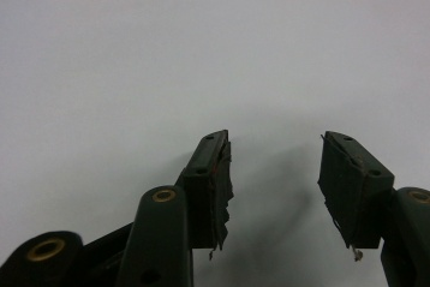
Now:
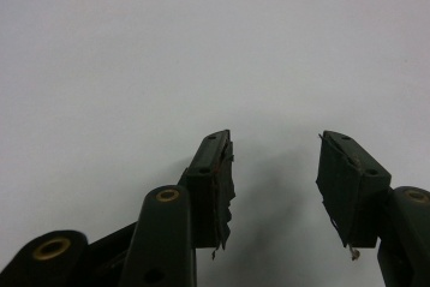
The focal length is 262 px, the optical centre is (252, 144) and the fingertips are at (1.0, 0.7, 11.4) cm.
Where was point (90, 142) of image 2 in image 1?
[92, 137]
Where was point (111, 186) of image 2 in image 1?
[112, 181]
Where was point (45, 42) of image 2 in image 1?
[48, 38]
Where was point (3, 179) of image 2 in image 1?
[6, 174]
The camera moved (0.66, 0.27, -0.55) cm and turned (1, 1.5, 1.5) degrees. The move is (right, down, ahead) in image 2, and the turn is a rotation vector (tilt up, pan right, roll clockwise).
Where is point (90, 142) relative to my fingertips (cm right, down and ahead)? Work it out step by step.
Match in image 1: (92, 137)
Lens distortion: small
Without the rotation = (92, 137) rotated by (-1, -1.5, -1.5) degrees = (82, 146)
Shift in x = 82 - 90 = -8 px, too small to triangulate
Depth ~ 13.6 cm
Right of the camera = (x - centre x) * depth / focal length = (90 - 252) * 13.6 / 262 = -8.4 cm
Down from the camera = (y - centre y) * depth / focal length = (142 - 144) * 13.6 / 262 = -0.1 cm
From the fingertips = (right, down, depth) - fingertips = (-8.4, -0.1, 13.6) - (1.0, 0.7, 11.4) = (-9.4, -0.8, 2.2) cm
Is that point where the fingertips would close? no
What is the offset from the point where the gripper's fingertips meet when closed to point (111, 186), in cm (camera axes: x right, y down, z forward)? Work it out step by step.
Match in image 1: (112, 181)
Lens distortion: small
Without the rotation = (112, 181) rotated by (-1, -1.5, -1.5) degrees = (104, 190)
Shift in x = 104 - 111 = -7 px, too small to triangulate
Depth ~ 12.4 cm
Right of the camera = (x - centre x) * depth / focal length = (111 - 252) * 12.4 / 262 = -6.7 cm
Down from the camera = (y - centre y) * depth / focal length = (186 - 144) * 12.4 / 262 = 2.0 cm
From the fingertips = (right, down, depth) - fingertips = (-6.7, 2.0, 12.4) - (1.0, 0.7, 11.4) = (-7.7, 1.3, 1.0) cm
Is that point where the fingertips would close? no
